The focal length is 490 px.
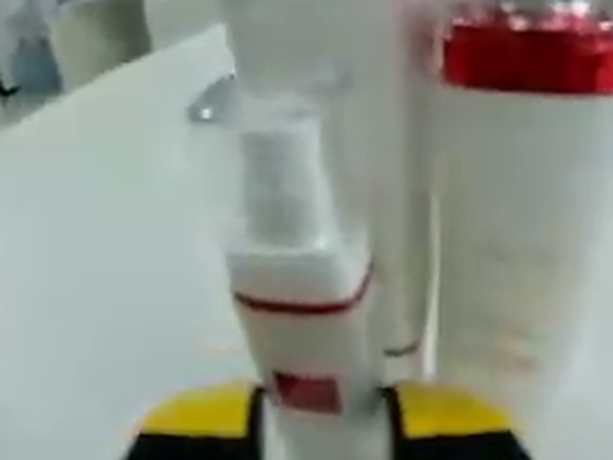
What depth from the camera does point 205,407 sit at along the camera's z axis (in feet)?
0.314

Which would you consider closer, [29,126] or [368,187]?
[368,187]

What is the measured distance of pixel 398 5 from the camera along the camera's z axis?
87mm

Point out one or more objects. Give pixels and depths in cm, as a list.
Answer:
- small pump bottle [300,314]: 9.6 cm

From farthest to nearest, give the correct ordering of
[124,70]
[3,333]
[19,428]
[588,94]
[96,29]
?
[96,29]
[124,70]
[3,333]
[19,428]
[588,94]

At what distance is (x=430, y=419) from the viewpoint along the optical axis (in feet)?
0.300

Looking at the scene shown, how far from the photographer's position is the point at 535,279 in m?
0.091

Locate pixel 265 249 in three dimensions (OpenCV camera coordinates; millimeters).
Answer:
(-8, 4, 92)

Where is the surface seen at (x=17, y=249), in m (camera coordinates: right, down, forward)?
(-0.191, 0.018, 0.282)

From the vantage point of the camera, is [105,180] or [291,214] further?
[105,180]

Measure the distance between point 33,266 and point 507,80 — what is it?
280mm

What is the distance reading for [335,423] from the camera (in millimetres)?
111

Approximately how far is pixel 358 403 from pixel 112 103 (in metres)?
0.512

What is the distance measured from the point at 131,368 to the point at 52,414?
41 millimetres

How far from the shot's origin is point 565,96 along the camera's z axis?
0.070m

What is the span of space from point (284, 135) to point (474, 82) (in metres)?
0.035

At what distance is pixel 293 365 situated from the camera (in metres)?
0.104

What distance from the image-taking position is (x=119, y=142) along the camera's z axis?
40.8 centimetres
